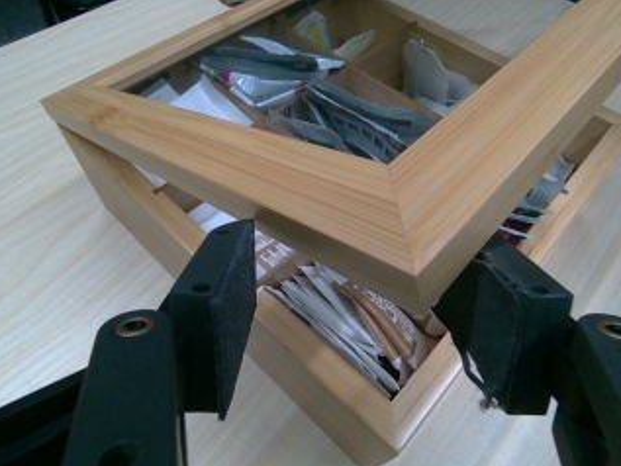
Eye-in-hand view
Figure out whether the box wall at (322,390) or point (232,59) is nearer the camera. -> Going with the box wall at (322,390).
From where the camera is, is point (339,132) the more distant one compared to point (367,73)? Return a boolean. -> false
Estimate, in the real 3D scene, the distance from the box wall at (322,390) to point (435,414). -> Around 0.090m.
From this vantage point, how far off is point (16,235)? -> 0.272m or so.
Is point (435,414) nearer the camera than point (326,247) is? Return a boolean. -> false
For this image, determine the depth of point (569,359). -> I'd estimate 0.068m.
